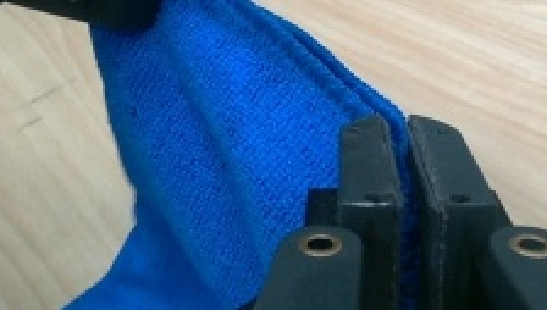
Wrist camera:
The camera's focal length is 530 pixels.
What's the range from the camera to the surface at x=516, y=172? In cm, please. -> Approximately 25 cm.
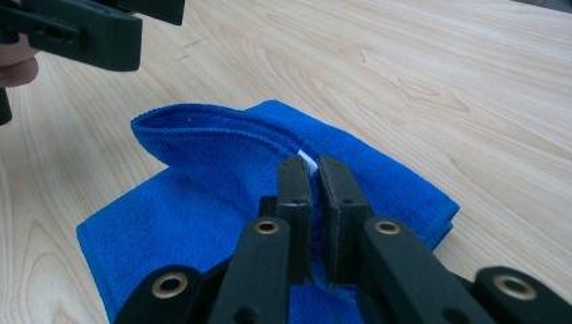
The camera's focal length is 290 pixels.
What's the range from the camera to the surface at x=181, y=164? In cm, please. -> Approximately 15 cm.
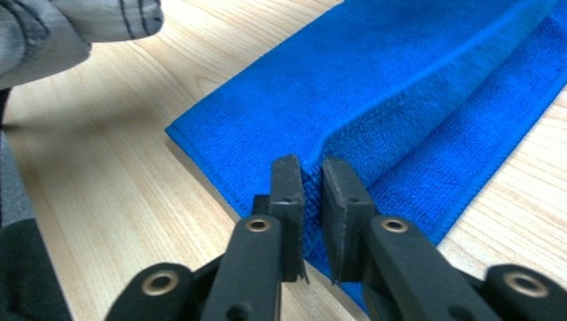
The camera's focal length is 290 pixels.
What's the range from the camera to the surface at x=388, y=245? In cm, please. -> Approximately 6 cm.
